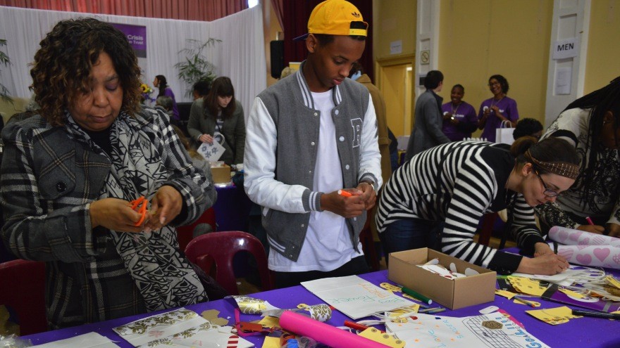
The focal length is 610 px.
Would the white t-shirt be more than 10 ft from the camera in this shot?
No
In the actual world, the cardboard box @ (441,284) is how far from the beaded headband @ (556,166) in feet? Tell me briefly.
Best guess: 1.7 ft.
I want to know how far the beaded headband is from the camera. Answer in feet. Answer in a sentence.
Its depth is about 5.8 ft.
